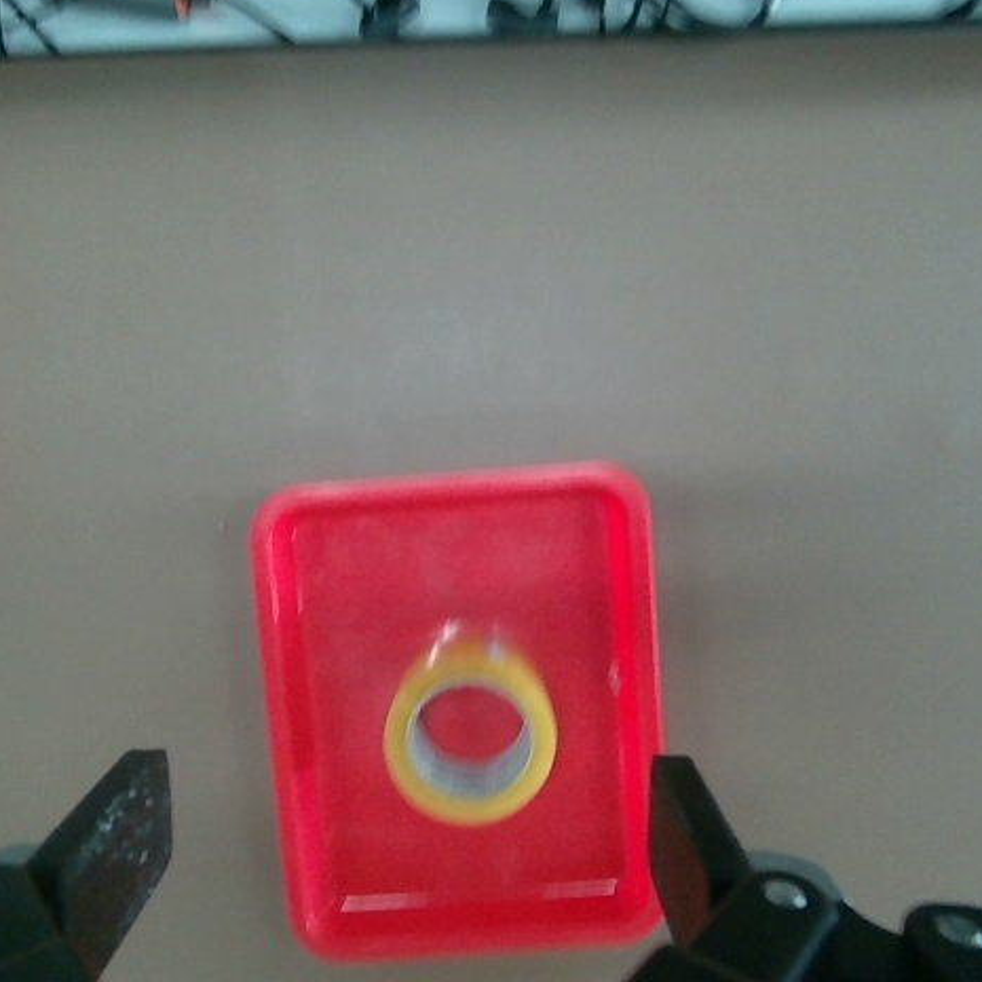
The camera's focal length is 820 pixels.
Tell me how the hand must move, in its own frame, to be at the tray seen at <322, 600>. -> left: 9.2 centimeters, down: 7.5 centimeters, forward: 41.0 centimeters
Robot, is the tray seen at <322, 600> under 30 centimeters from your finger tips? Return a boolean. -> false
